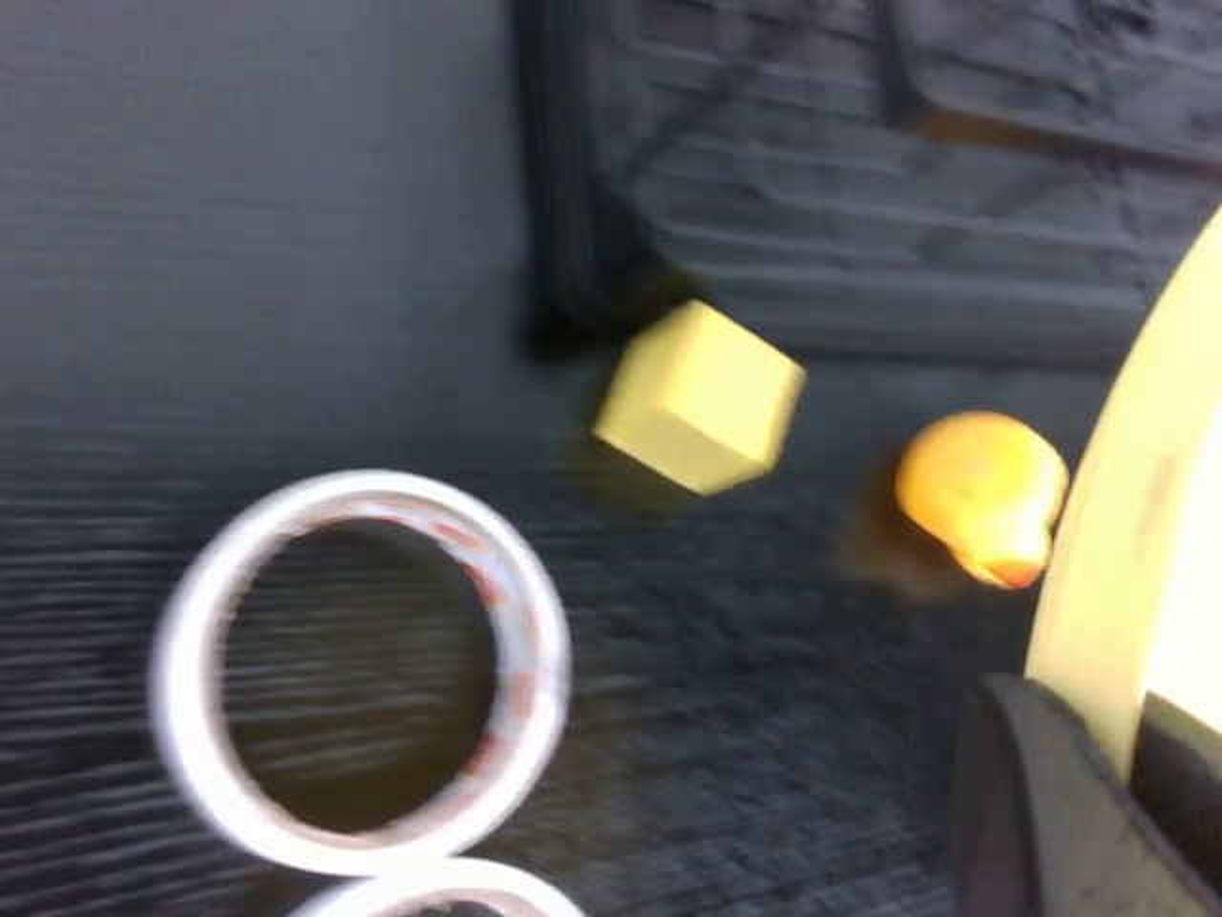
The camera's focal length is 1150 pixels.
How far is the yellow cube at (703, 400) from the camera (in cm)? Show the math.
Actual span ≈ 5.3 cm
Edge pixels: (660, 474), (746, 329)
Span in pixels = √((746 - 660)² + (474 - 329)²) = 169 px
Depth = focal length × actual span / span in pixels = 1150 × 5.3 / 169 = 36.1 cm
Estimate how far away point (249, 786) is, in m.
0.28
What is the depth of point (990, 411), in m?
0.45
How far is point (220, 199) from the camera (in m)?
0.33
